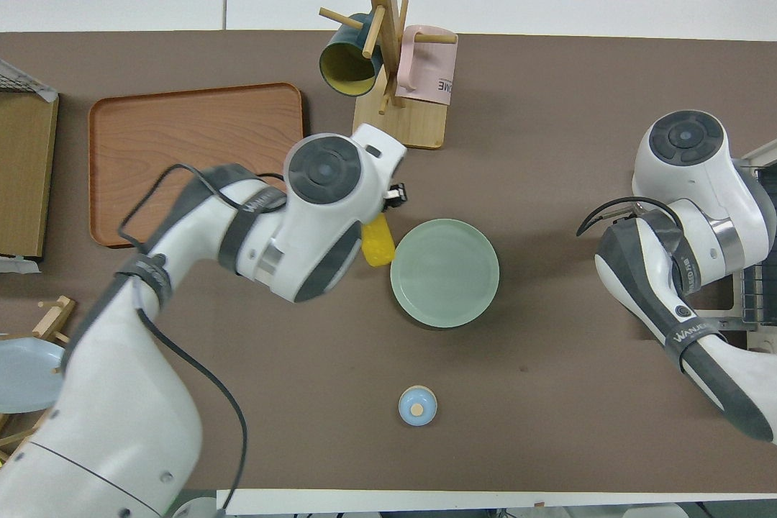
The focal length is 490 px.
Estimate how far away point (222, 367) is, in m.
0.83
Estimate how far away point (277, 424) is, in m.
0.82
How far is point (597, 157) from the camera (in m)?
0.87
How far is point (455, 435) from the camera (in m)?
0.82
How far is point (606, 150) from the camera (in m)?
0.88
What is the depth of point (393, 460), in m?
0.82
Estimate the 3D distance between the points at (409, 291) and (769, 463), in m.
0.67
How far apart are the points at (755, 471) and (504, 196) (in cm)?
62.1
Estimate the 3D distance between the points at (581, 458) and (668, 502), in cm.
23.4
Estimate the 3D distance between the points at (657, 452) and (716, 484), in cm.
11.0
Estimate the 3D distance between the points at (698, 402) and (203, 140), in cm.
96.5
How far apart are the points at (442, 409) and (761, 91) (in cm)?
79.8
